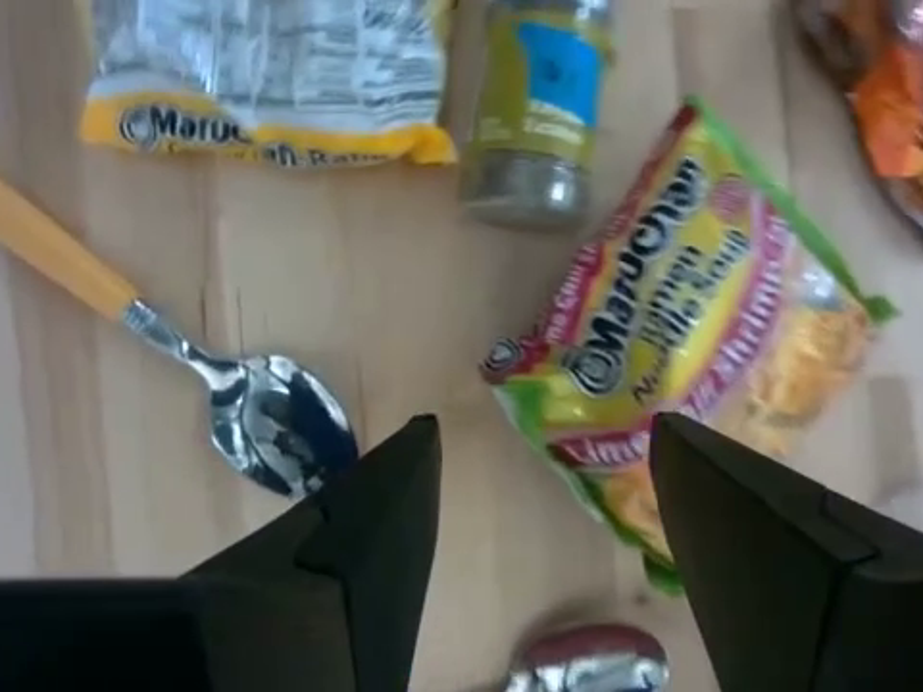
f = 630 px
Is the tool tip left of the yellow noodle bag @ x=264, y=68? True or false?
false
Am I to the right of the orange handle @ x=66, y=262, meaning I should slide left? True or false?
true
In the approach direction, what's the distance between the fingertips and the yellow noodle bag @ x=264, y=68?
around 11.5 centimeters
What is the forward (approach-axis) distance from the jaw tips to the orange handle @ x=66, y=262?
around 11.2 centimeters
